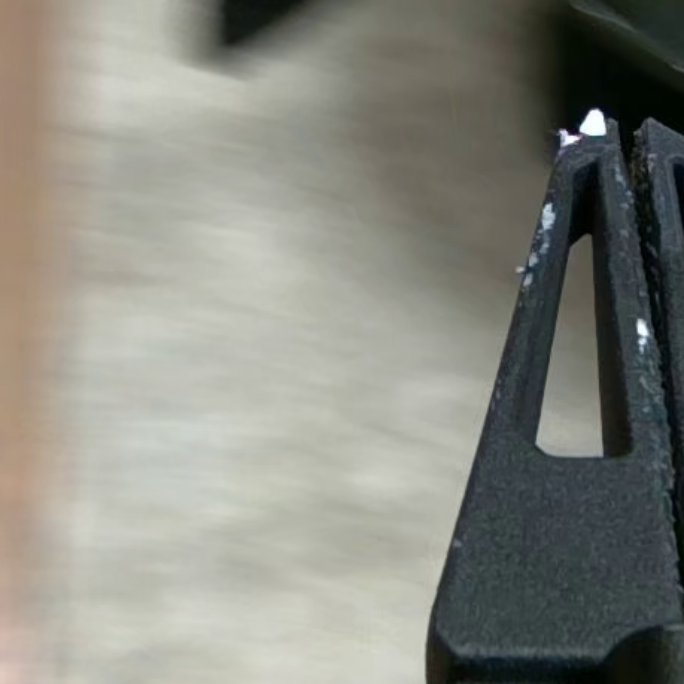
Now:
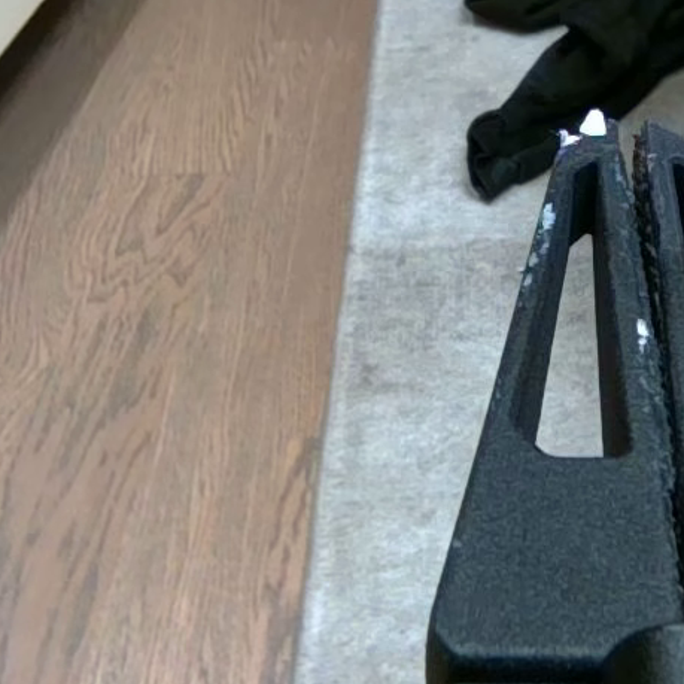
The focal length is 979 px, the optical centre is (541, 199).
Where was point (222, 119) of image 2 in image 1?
out of view
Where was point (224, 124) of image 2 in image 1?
out of view
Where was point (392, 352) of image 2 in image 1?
[123, 240]
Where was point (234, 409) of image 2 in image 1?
out of view
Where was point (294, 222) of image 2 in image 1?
out of view
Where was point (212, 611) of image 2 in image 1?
out of view
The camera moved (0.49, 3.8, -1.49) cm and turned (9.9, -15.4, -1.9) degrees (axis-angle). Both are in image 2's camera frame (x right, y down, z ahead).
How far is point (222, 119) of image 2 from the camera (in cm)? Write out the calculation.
Same point in image 1: out of view, so can't triangulate
Depth by eye ≈ 124.3 cm
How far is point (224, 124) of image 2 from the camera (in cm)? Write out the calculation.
Same point in image 1: out of view, so can't triangulate
Depth by eye ≈ 123.7 cm
